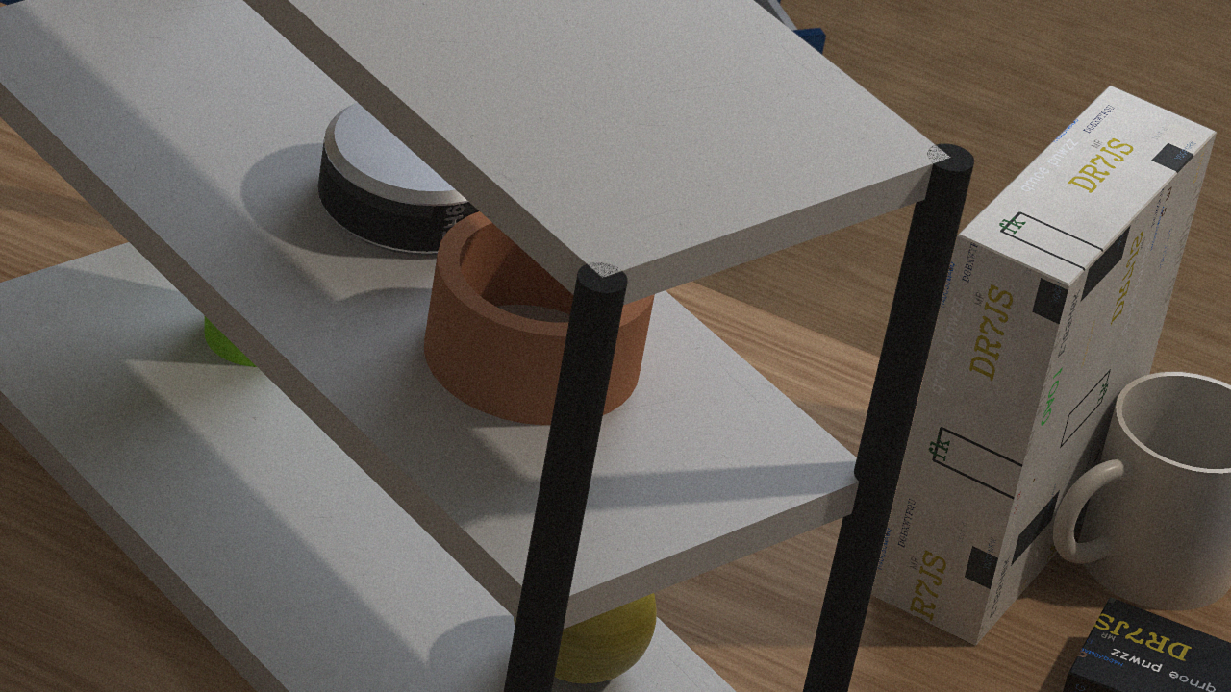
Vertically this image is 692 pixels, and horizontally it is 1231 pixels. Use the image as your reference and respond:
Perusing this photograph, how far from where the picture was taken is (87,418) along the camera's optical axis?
2099mm

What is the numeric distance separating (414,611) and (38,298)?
282mm

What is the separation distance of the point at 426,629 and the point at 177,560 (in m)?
0.120

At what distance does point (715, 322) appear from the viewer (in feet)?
7.434

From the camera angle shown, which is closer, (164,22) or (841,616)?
(841,616)

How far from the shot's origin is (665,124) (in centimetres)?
177.0

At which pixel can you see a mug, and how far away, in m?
(1158,496), 2.095 m

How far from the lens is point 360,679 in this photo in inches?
77.89

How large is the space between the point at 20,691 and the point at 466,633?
0.205 meters

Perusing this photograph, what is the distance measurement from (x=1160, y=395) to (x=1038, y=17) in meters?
2.198

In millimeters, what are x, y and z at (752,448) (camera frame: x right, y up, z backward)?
(59, -44, -1883)

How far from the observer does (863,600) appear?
6.275 ft

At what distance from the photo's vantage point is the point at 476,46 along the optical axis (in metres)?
1.795

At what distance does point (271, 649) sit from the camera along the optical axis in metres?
1.986

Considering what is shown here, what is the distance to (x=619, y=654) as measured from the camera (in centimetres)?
197.0

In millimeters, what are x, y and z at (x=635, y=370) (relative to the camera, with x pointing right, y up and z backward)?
(8, -11, -1891)

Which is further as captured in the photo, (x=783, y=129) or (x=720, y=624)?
(x=720, y=624)

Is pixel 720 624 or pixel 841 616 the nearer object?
pixel 841 616
